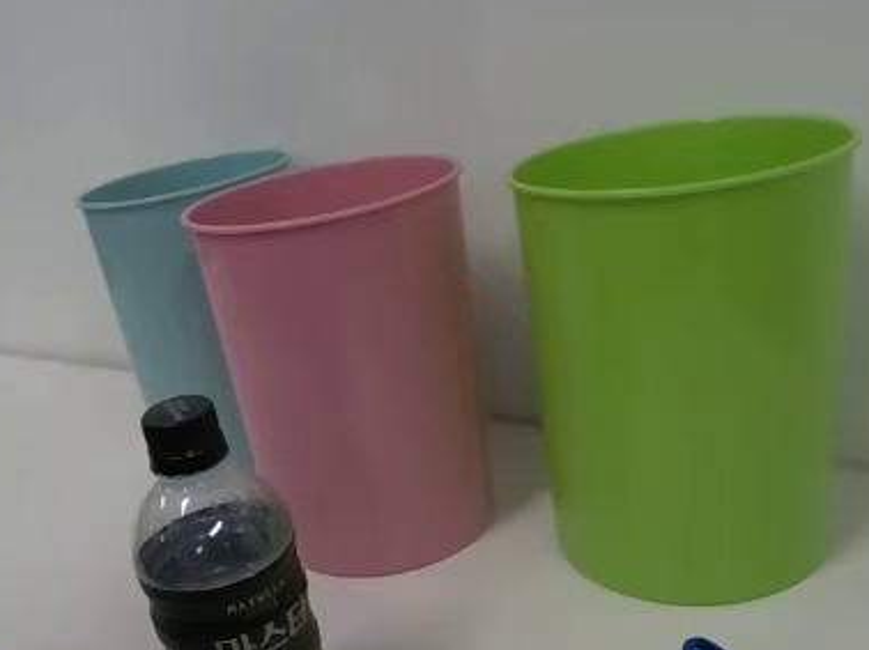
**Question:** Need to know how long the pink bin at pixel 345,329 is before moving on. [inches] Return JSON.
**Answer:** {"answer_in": 10.5}

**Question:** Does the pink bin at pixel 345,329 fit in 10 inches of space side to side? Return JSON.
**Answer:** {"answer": true}

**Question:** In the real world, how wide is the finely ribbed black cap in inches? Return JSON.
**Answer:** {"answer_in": 1.1}

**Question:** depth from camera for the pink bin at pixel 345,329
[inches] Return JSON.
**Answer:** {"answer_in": 18.9}

